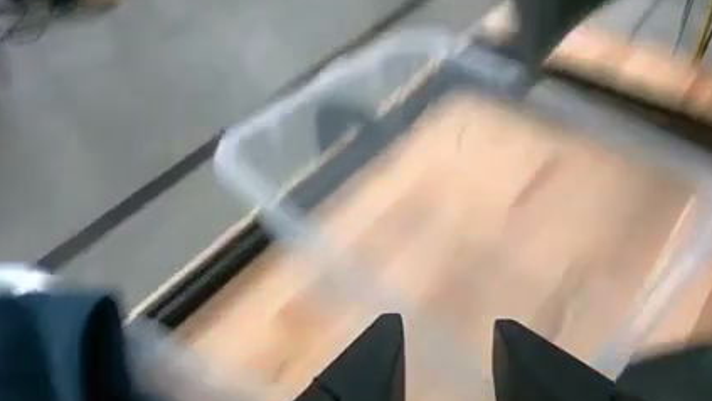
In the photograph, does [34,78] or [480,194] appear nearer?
[480,194]

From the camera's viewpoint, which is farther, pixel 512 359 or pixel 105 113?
pixel 105 113

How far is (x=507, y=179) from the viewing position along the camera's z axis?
516 millimetres

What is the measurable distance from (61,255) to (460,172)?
1.509 m

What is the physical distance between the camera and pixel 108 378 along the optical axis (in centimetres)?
23.9

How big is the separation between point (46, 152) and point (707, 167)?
208.3 cm

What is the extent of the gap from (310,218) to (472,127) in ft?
0.656

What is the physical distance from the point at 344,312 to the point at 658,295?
0.830 ft

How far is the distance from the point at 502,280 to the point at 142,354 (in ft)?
0.936

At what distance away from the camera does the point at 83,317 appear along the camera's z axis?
235mm

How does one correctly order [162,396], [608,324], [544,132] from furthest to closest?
[544,132] → [608,324] → [162,396]

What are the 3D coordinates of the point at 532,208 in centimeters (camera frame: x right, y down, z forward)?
(16.2, 0.7, 48.7)

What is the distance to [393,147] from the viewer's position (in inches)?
22.08

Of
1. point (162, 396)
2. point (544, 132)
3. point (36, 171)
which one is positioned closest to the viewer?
point (162, 396)

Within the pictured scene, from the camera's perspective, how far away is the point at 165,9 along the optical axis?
8.778ft

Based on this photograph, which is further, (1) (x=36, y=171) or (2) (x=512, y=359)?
(1) (x=36, y=171)

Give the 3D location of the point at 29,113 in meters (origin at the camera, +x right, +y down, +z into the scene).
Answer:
(-1.219, -0.319, 2.185)

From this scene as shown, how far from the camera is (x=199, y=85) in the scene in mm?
2227

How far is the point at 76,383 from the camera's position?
0.232 meters

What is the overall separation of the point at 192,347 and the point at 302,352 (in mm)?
85

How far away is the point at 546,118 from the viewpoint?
0.573 meters

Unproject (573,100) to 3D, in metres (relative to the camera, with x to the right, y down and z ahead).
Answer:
(0.231, -0.106, 0.569)

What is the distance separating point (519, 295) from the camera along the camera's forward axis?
16.70 inches
